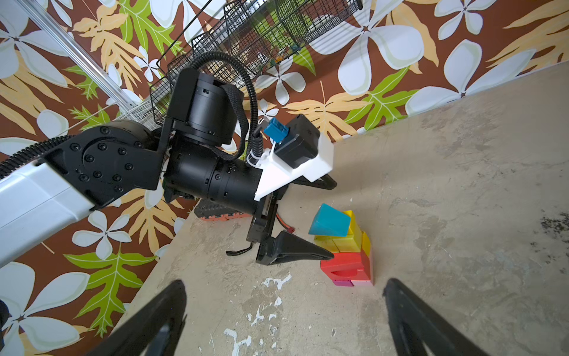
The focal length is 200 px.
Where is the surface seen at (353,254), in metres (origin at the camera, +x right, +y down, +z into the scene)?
(0.095, 0.099, 0.274)

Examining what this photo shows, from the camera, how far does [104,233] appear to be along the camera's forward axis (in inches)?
25.76

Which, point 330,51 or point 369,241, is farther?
point 330,51

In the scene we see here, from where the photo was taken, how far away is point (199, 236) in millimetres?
671

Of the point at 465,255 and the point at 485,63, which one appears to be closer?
the point at 465,255

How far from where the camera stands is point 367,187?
42.2cm

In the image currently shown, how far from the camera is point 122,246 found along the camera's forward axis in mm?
686

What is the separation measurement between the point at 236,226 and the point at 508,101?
2.175 ft

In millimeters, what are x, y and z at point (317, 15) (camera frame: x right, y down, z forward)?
(71, -325, 430)

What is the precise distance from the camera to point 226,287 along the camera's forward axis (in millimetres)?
450

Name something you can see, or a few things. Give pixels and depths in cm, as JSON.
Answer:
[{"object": "red arch", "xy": [343, 265], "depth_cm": 27.5}, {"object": "teal peak block", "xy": [331, 222], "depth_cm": 25.9}]

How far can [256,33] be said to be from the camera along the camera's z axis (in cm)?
48.2

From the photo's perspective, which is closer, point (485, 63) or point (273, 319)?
point (273, 319)

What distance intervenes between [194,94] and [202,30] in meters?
0.446

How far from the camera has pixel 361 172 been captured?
463 millimetres

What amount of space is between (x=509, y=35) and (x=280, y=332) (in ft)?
2.187

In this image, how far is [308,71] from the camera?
534mm

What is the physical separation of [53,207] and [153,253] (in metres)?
0.700
